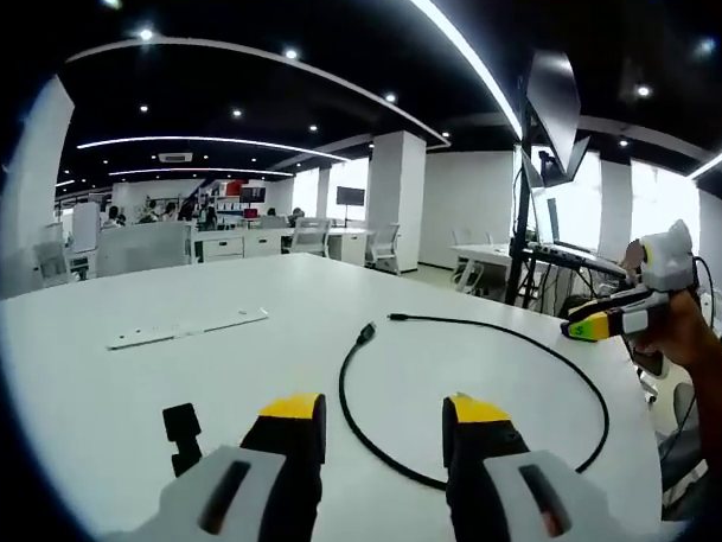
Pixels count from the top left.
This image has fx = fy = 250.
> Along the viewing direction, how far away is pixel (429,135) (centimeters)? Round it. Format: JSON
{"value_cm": 420}
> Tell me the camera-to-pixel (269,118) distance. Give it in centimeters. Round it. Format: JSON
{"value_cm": 362}
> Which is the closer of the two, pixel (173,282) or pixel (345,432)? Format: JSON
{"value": "pixel (345,432)"}
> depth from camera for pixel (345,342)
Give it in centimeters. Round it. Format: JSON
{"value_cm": 33}
